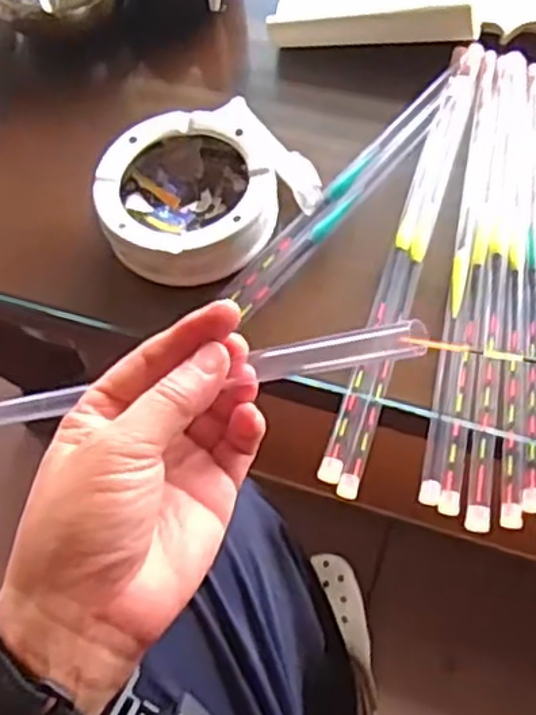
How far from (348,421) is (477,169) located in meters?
0.252

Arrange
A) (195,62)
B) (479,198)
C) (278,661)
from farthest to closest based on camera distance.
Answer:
(195,62) → (479,198) → (278,661)

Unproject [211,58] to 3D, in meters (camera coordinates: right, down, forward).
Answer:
(-0.059, -0.315, 0.824)

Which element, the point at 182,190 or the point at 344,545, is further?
the point at 344,545

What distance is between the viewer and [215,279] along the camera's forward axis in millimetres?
623

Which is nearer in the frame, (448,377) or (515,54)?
(448,377)

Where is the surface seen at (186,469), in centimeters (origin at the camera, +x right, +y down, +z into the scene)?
(-3.5, 4.8, 35.1)

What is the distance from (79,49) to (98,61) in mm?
46

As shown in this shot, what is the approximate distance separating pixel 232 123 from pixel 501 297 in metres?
0.261

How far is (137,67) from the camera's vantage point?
2.732 feet

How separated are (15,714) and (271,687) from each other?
0.240m

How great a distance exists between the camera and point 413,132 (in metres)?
0.676

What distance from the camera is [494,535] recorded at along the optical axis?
0.527 m

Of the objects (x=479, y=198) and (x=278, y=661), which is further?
(x=479, y=198)

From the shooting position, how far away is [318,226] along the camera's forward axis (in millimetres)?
635

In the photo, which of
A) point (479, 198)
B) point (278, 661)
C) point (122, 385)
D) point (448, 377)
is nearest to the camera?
point (122, 385)

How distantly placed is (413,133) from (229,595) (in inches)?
16.05

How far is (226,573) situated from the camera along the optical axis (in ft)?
1.652

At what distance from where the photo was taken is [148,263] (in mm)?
607

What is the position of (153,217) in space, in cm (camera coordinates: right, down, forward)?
(-9.4, -11.6, 65.4)

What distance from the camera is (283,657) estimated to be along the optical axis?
0.525 metres

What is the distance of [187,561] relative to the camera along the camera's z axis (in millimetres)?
326

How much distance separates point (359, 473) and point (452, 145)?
0.302 m
